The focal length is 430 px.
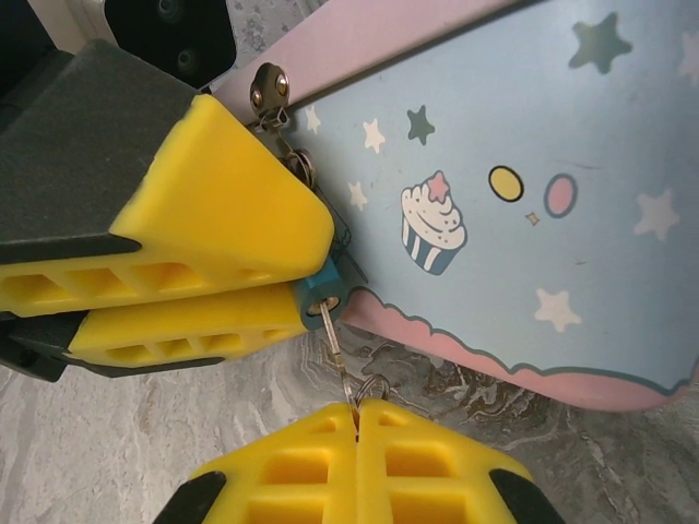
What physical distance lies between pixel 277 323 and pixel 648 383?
7.2 cm

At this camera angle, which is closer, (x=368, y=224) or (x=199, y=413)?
(x=368, y=224)

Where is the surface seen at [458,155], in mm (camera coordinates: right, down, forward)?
(18, -18, 71)

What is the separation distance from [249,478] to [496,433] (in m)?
0.12

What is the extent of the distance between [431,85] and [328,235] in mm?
38

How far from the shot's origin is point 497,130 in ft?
0.21

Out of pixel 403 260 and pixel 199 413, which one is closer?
pixel 403 260

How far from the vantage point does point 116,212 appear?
0.212 ft

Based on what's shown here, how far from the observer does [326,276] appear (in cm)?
9.6

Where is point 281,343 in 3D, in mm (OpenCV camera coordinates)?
(-40, 46, 240)

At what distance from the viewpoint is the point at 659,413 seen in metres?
0.14

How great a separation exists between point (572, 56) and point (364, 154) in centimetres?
4.6

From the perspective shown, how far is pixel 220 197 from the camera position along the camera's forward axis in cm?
7.8

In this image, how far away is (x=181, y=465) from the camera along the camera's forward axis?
211 millimetres

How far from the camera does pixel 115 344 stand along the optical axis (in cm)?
9.8

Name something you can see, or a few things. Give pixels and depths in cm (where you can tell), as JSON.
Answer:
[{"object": "light-blue cartoon tin", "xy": [524, 209], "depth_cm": 6.4}, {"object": "tiny blue padlock", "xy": [319, 293], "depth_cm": 9.6}, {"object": "thin silver key", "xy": [341, 361]}]

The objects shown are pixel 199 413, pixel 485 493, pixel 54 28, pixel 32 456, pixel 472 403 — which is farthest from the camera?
pixel 32 456

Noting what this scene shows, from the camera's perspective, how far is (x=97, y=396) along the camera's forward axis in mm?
273
